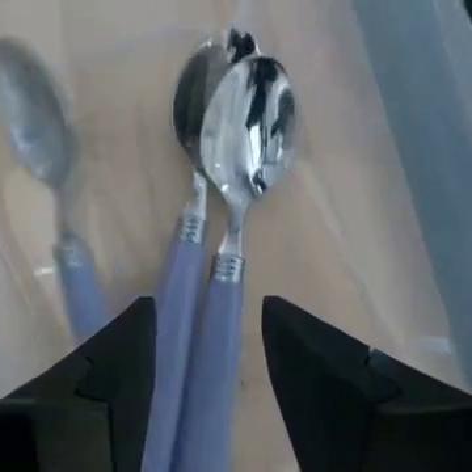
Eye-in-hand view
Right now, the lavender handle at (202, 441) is 6 centimeters from the gripper tips.
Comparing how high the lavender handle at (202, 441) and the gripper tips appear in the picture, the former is lower.
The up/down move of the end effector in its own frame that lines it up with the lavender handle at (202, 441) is 6 centimeters down.
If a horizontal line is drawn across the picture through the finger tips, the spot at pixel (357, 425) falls below it.
